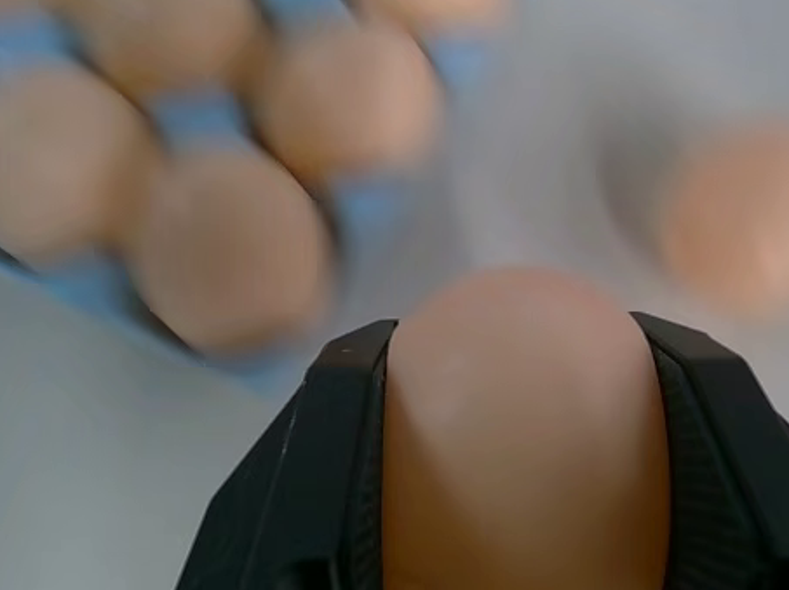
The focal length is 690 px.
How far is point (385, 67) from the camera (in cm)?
16.9
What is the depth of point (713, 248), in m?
0.157
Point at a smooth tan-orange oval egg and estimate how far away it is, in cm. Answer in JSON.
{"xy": [230, 258], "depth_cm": 14.9}
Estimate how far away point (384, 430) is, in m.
0.076
